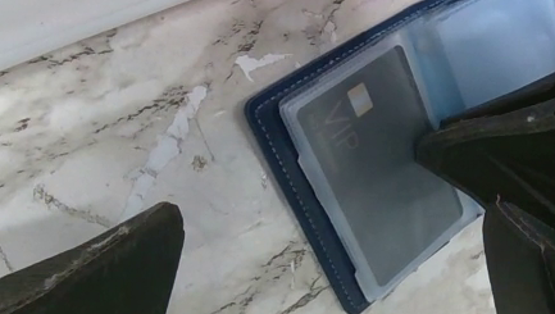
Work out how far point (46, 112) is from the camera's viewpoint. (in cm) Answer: 17.9 centimetres
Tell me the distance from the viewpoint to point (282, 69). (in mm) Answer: 204 millimetres
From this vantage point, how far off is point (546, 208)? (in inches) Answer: 7.0 inches
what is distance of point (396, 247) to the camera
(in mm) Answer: 230 millimetres
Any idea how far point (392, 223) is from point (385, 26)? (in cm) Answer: 8.0 centimetres
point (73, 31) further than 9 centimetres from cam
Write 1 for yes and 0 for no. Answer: 1
